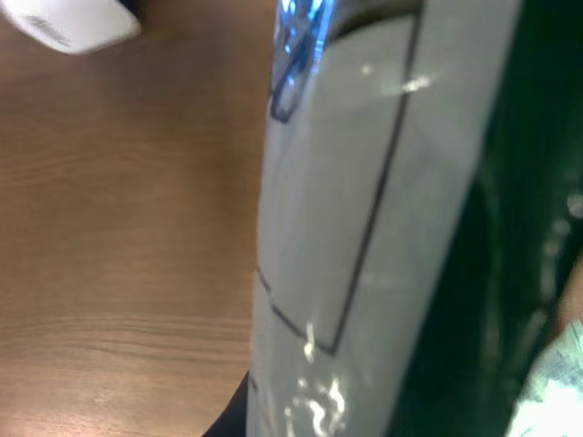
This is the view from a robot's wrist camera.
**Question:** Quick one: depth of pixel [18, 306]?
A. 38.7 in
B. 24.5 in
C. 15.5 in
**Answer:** C

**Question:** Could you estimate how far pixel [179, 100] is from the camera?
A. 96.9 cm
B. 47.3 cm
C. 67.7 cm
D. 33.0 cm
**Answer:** D

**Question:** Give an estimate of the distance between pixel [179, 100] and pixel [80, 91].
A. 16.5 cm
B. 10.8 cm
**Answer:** B

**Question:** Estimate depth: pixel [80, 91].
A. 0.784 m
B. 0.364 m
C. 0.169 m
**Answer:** B

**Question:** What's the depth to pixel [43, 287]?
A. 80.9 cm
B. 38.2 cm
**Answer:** B

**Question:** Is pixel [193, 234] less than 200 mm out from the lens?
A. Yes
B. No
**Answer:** B

